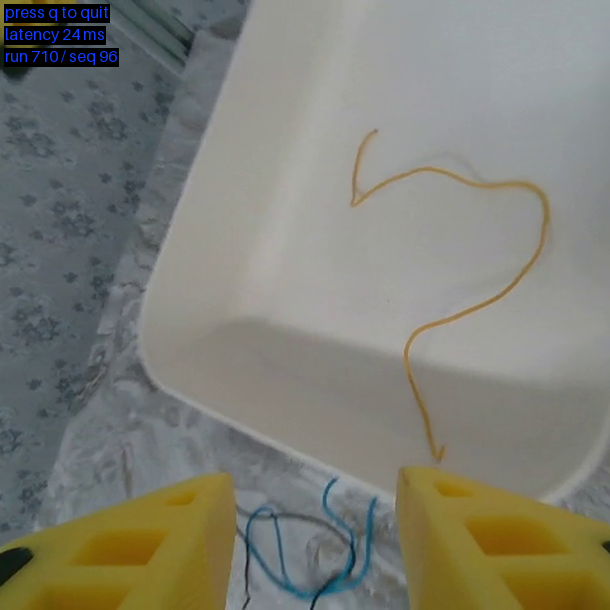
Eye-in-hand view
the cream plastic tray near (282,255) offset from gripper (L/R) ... Left: 1.9 cm.
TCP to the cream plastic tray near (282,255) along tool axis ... 26.4 cm.
